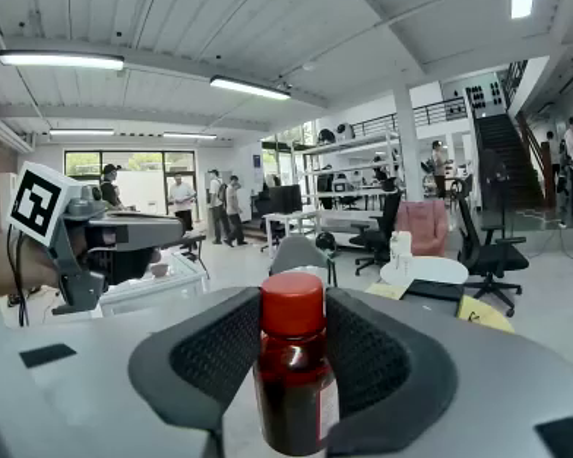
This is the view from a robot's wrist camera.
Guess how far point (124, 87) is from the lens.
7.9 ft
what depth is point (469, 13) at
3.8 ft
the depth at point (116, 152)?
14.3 ft
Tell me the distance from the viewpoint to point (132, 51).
5.3 ft
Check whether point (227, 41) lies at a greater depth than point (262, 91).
No
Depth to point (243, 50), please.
6.7 ft
